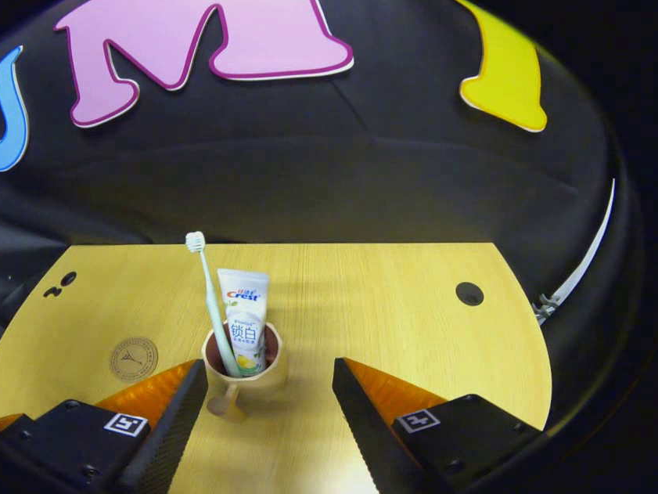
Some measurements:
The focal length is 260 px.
Which is farther out, the cup at (243, 373) or the point at (268, 312)?
point at (268, 312)
Would the coaster at (134, 358) be farther from the viewpoint than the point at (106, 111)? True or false?
True.
What's the length of the vector from the cup at (243, 373) to the coaster at (134, 358), in m? Leave out the unit.
0.195
Measured from the camera, is the point at (261, 267) farther than the point at (126, 127)? True or false?
True.
Next, the distance between the point at (244, 224) and the point at (106, 111). Use m. Leave out the unit.
0.302
